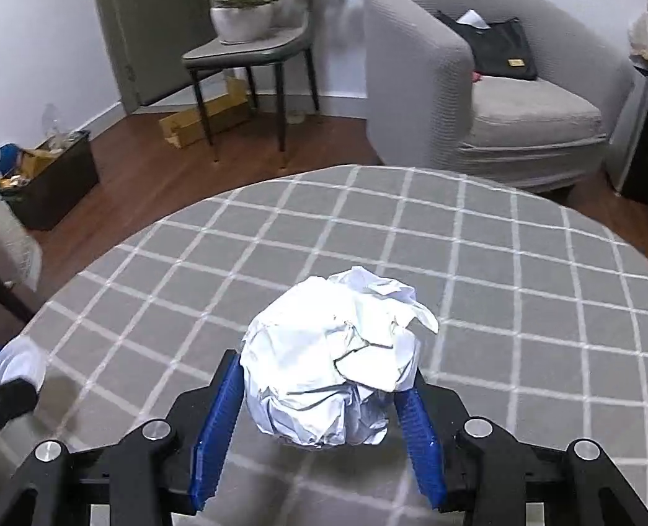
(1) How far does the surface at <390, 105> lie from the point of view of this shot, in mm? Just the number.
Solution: 916
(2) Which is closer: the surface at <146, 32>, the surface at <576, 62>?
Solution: surface at <576, 62>
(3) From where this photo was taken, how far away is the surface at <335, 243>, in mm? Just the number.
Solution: 235
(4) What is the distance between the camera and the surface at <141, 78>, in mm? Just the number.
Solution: 2007
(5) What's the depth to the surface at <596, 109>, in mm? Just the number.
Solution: 798
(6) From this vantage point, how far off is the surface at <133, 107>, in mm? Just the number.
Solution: 2055
